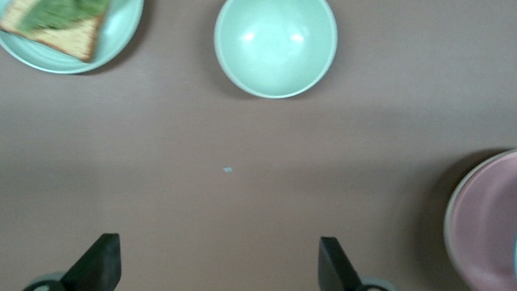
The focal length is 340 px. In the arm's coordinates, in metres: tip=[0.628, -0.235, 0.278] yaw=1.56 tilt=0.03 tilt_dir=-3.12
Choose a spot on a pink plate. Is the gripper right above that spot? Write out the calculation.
Pink plate: at (480, 215)
Where the gripper would land: (234, 162)
Offset right in the image ≈ 0.316 m
Offset up in the image ≈ -0.072 m
Image right, in the arm's axes = (cos(yaw), sin(yaw)) = (cos(1.56), sin(1.56)) = (0.011, 1.000)
Image up, in the arm's axes = (-sin(yaw), cos(yaw)) = (-1.000, 0.011)
Move = offset right × image right + offset up × image up = 0.316 × (0.011, 1.000) + (-0.072) × (-1.000, 0.011) = (0.075, 0.315) m
Goal = tip + move = (0.628, -0.235) + (0.075, 0.315) = (0.703, 0.080) m
Distance to move = √(0.075² + 0.315²) = 0.324 m
Lined up (within 0.02 m)? 0.324 ≥ 0.02, so no
